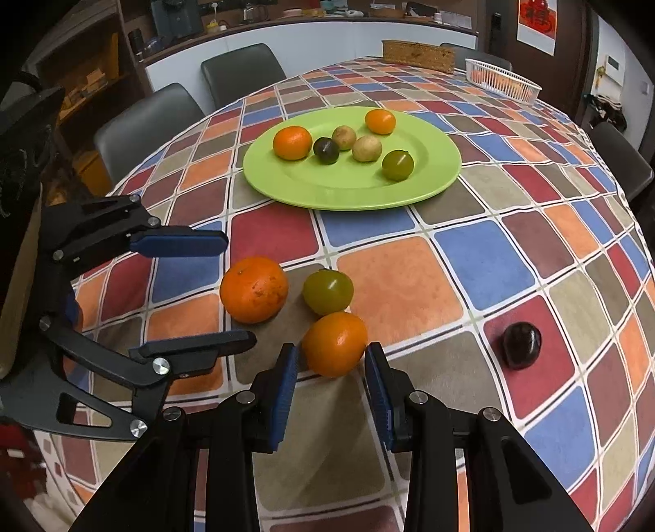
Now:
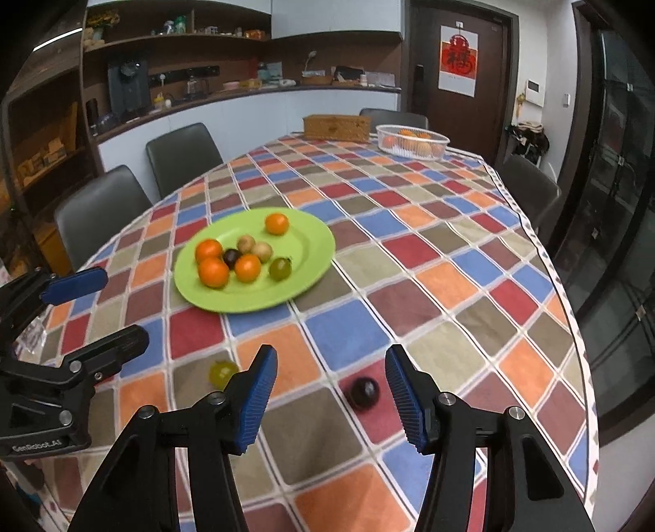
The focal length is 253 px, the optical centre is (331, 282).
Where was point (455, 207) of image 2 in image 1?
[560, 154]
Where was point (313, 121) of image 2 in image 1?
[394, 45]
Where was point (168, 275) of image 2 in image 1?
[232, 171]
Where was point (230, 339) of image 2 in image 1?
[326, 247]
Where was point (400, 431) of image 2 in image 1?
[544, 401]
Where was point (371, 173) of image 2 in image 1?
[468, 99]
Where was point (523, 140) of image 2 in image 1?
[602, 112]
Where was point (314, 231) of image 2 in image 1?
[428, 137]
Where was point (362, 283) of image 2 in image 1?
[493, 204]
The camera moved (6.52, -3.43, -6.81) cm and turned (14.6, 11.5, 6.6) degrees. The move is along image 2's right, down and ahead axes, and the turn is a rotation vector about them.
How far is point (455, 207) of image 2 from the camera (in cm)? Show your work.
Match in image 1: (560, 154)
Lens distortion: too large to triangulate
Depth by eye ≈ 45.9 cm
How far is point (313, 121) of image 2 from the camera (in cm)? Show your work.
Match in image 1: (394, 45)
Lens distortion: too large to triangulate
Depth by eye ≈ 83.2 cm
